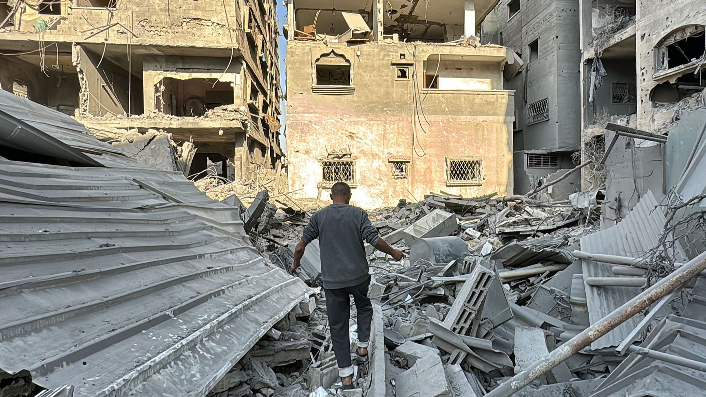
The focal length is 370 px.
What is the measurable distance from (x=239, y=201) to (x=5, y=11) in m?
17.3

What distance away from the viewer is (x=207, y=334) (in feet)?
7.75

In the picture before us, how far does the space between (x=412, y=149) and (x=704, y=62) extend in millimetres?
9844

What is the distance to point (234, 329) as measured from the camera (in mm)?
2627

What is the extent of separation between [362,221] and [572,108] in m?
19.9

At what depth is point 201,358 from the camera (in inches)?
85.1

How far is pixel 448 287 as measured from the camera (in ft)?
17.3

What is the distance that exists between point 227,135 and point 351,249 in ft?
46.8

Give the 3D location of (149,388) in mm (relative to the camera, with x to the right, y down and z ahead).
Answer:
(-930, 874, 1755)

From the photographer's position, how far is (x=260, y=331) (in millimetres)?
2778

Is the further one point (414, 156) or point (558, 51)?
point (558, 51)

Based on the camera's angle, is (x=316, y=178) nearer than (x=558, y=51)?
Yes

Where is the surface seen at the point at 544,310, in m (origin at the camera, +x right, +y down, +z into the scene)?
(2.45, 1.43, 4.62)

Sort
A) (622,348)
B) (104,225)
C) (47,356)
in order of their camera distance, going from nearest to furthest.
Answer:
(47,356), (622,348), (104,225)

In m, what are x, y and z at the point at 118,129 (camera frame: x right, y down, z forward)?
(-8.68, -2.57, 14.24)

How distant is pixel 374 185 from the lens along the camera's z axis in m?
15.0

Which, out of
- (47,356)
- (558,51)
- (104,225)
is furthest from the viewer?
(558,51)

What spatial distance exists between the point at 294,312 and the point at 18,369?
270 centimetres

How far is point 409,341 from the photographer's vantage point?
3.59 meters

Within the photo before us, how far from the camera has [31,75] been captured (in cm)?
1676

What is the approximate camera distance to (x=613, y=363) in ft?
11.0

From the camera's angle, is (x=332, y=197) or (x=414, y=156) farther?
(x=414, y=156)

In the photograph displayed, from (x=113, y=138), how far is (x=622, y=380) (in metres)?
13.0
